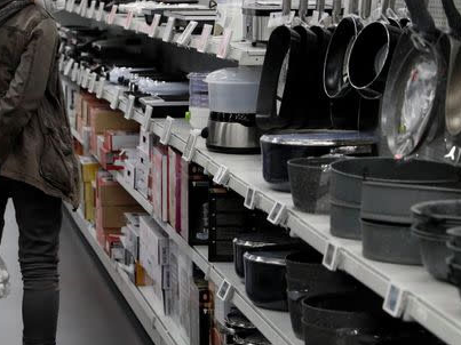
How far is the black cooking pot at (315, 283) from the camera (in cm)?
290.8
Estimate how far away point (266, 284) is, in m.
3.164
